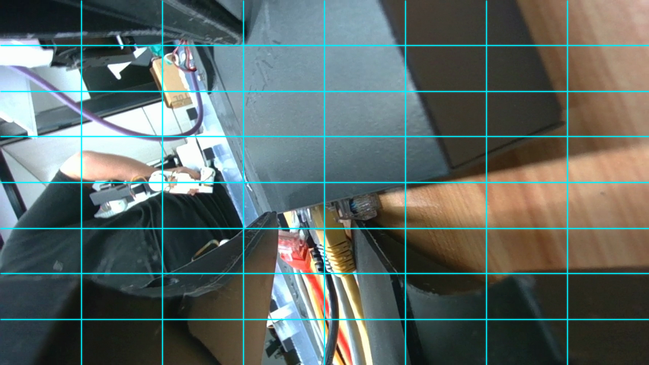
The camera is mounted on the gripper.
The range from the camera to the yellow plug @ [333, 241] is 13.6 cm.
